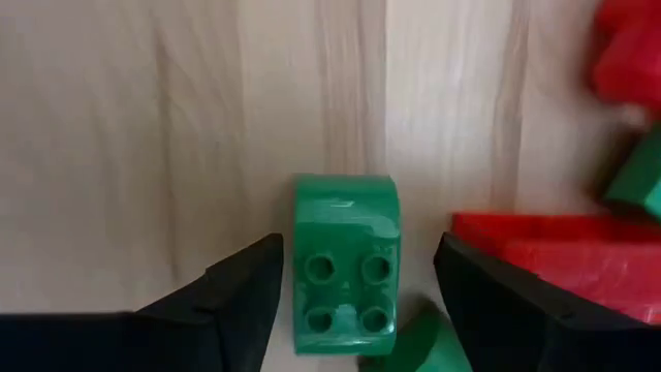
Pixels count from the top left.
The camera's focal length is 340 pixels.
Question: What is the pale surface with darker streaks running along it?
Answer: It is a wooden surface.

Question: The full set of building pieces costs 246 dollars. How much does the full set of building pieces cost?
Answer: 246 dollars

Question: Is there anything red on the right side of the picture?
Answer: Yes, there is

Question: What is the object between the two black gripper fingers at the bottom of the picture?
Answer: A green toy brick

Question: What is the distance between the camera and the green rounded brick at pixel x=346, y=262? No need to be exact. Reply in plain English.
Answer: The distance from the camera to the green rounded brick at pixel x=346, y=262 is 9 cm.

